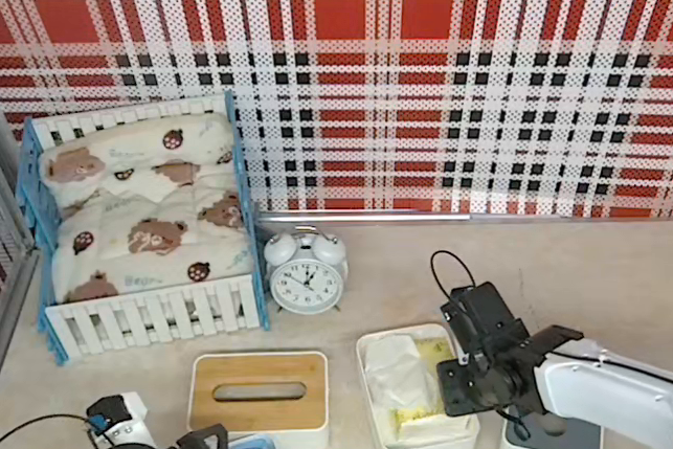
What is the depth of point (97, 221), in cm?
111.5
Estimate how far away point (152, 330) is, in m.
1.063
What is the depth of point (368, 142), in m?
1.198
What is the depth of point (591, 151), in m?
1.192
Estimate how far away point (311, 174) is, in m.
1.249
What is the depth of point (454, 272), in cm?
88.0
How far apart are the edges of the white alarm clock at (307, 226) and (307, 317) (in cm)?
13.7
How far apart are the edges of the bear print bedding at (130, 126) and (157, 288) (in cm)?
24.0
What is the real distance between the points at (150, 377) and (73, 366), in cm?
10.6
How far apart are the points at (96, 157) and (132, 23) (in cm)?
19.6
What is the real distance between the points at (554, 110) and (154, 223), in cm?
61.3
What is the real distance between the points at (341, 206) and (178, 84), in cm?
33.1
